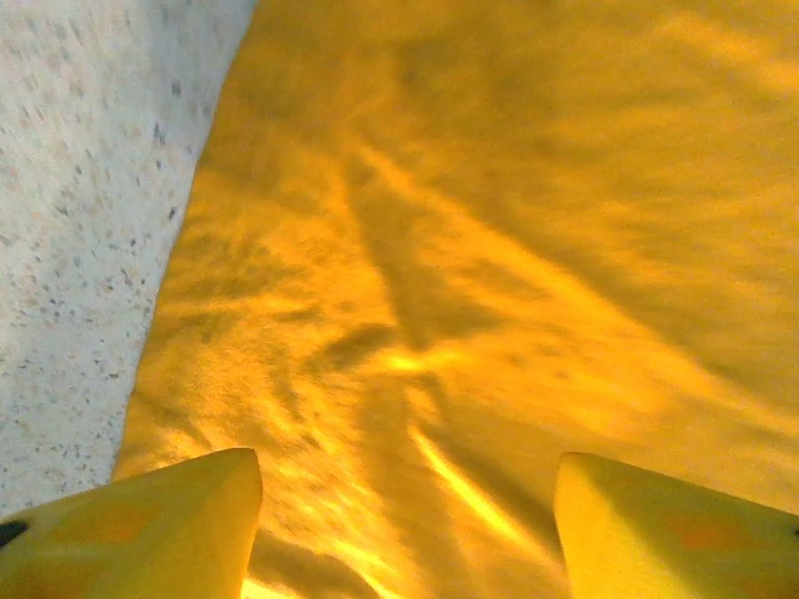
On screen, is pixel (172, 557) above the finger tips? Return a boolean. false
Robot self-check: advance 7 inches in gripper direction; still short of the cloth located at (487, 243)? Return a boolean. false
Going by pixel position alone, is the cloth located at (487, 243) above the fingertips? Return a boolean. true
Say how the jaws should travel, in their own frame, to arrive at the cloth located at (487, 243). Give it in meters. 0.024 meters right, 0.021 meters up, 0.072 meters forward
